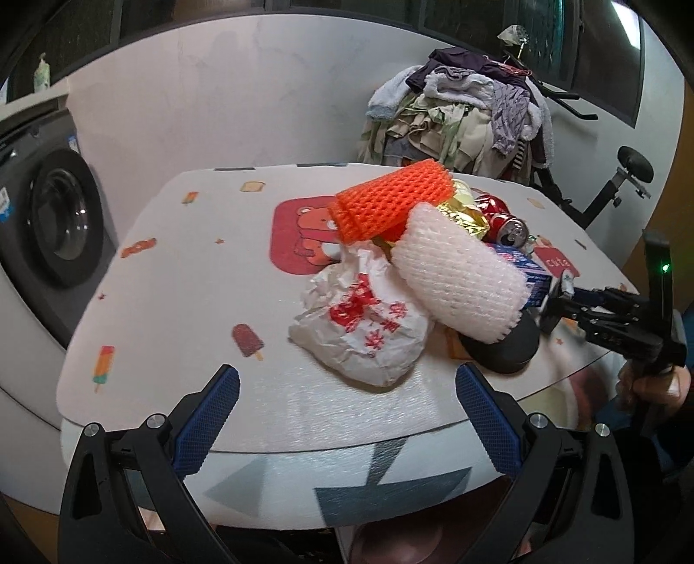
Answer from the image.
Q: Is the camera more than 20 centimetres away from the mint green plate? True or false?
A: I can't see the mint green plate here.
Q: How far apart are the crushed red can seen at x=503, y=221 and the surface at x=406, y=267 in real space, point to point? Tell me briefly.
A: About 20 centimetres apart.
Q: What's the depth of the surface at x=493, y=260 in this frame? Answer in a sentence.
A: I'd say 19 centimetres.
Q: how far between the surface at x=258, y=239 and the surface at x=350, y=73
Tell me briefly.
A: About 104 centimetres, straight-line.
